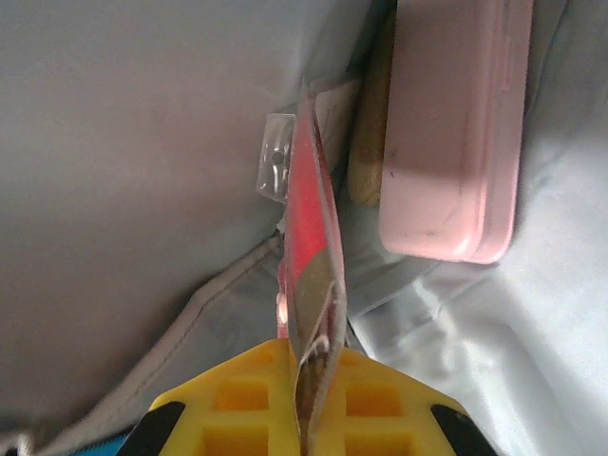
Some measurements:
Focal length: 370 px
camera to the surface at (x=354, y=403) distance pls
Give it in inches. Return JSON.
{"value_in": 2.8}
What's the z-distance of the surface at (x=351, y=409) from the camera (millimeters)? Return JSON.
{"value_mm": 71}
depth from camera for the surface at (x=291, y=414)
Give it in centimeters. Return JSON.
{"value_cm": 6.0}
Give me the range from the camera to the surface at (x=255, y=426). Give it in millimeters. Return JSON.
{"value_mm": 59}
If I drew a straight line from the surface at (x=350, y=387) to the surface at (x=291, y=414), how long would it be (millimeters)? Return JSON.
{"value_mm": 15}
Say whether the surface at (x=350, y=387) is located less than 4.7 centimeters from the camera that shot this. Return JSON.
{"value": false}
